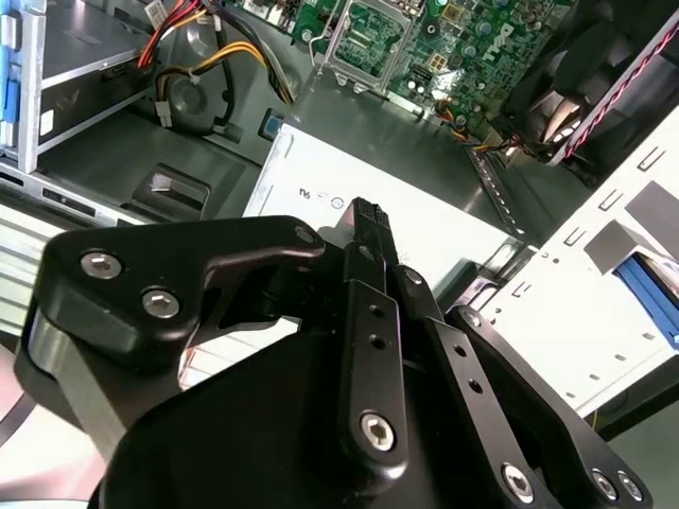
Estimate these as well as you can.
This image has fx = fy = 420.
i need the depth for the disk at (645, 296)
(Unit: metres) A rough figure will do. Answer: 0.33 metres.
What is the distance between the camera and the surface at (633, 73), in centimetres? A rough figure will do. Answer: 16 centimetres.
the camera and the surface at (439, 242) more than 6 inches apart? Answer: Yes.
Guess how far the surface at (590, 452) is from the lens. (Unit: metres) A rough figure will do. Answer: 0.08 metres.
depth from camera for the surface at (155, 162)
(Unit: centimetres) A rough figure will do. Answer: 30 centimetres.
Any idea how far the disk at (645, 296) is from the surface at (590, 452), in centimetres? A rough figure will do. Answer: 31 centimetres.
